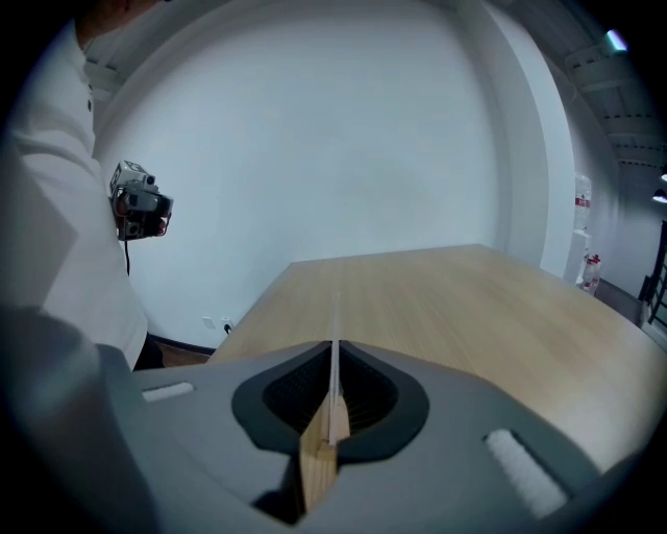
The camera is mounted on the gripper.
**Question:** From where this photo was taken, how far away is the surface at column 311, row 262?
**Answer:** 0.711 m.

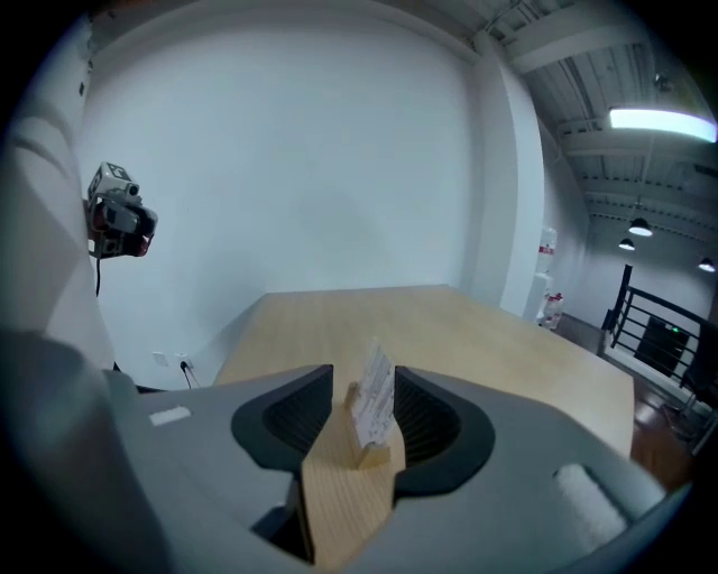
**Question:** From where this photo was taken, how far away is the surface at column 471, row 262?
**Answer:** 1.026 m.

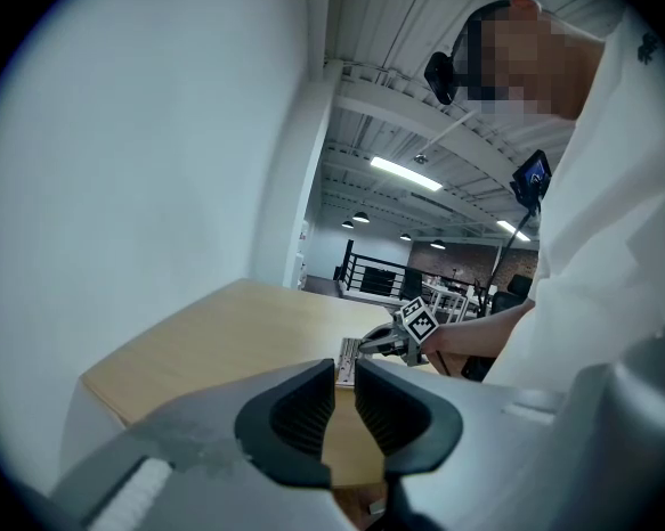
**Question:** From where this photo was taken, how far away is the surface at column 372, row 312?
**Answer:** 1.017 m.

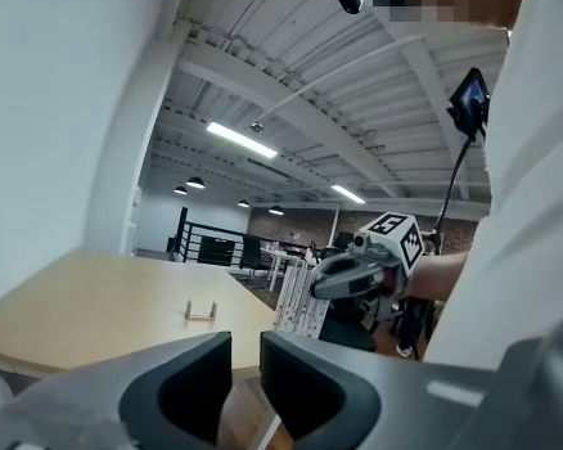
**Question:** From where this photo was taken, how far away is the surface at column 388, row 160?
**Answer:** 3.723 m.

